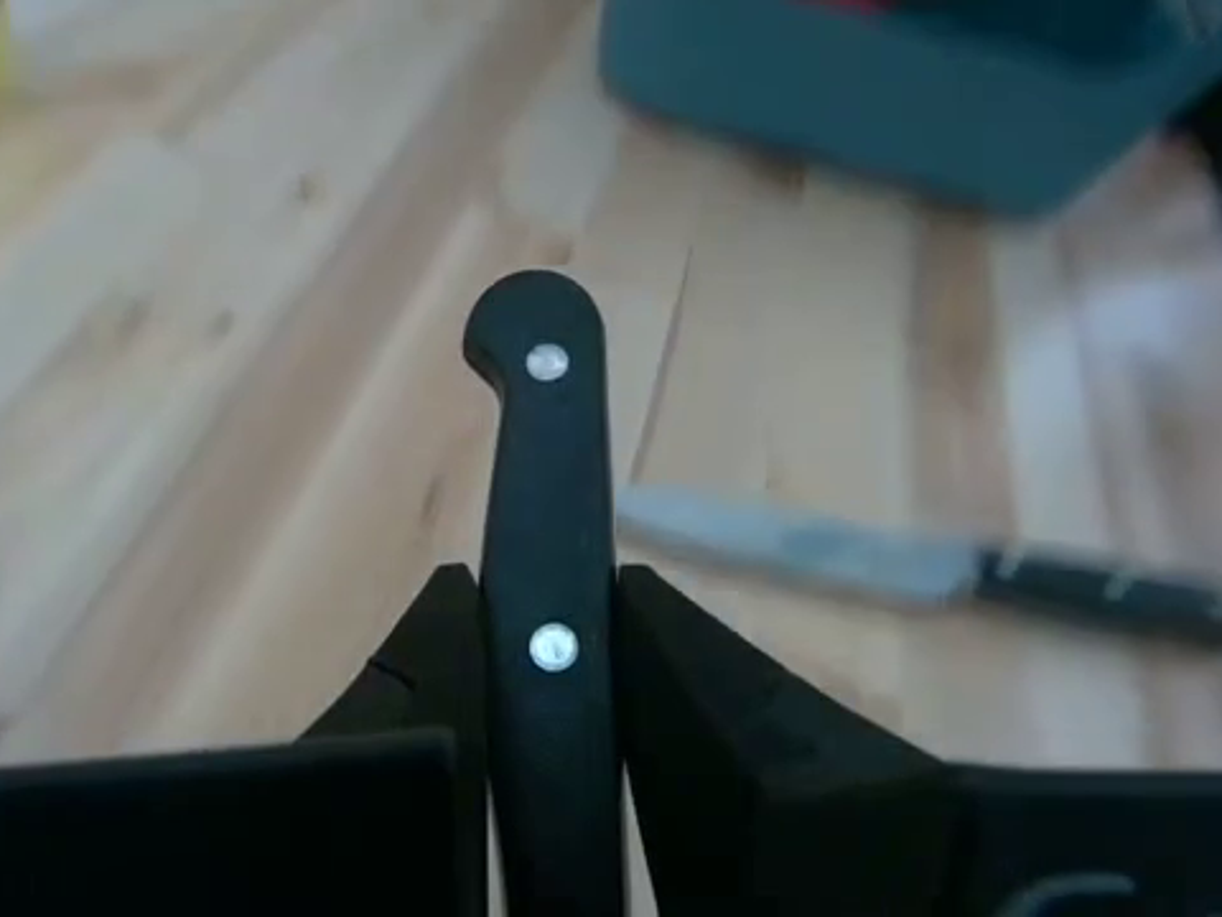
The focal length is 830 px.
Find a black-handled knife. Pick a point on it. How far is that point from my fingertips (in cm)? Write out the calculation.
Where the fingertips would meet: pixel (576, 611), depth ~ 11.0 cm
Black-handled knife: pixel (1197, 610), depth ~ 24.7 cm
Ahead = object depth - fingertip depth = 24.7 - 11.0 = 13.7 cm
Right of the fingertips ~ 20.2 cm
Down from the fingertips ~ 2.4 cm
Total distance = sqrt(ahead**2 + right**2 + down**2) = sqrt(13.7**2 + 20.2**2 + 2.4**2) = 24.5 cm
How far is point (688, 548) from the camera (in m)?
0.243
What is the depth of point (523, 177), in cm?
34.2
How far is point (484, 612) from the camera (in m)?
0.093
